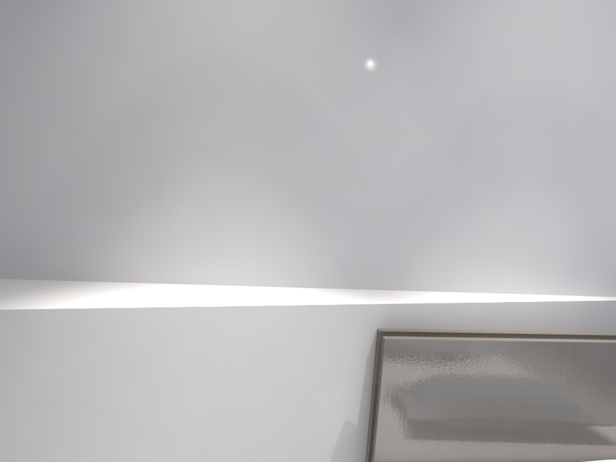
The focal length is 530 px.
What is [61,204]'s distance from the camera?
5.09ft

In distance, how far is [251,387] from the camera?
5.09ft

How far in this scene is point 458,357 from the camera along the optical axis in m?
1.58

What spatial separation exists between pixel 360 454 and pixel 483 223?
0.84m

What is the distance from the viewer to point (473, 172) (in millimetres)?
1702

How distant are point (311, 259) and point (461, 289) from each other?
519mm

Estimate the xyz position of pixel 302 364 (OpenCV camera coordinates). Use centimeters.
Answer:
(-2, 40, 158)

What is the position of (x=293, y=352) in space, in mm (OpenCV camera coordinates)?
(-41, 357, 1563)

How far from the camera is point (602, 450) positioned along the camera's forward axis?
1699 mm

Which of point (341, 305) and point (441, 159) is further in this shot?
point (441, 159)

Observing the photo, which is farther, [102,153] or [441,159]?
[441,159]

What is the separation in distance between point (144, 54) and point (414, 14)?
79 cm

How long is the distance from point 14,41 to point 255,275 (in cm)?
94

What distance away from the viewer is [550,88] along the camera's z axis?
1.68m

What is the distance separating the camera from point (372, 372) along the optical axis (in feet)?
5.39

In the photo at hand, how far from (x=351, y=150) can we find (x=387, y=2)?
44 cm

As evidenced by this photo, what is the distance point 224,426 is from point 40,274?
71cm

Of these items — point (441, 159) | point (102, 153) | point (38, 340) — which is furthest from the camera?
point (441, 159)

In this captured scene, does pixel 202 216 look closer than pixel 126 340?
No

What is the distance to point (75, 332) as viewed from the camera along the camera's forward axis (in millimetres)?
1395

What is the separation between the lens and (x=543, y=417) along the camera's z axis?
1651 millimetres

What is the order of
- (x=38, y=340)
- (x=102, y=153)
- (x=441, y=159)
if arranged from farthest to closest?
(x=441, y=159) → (x=102, y=153) → (x=38, y=340)

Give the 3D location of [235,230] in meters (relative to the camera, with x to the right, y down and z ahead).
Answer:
(-0.22, 0.00, 1.63)
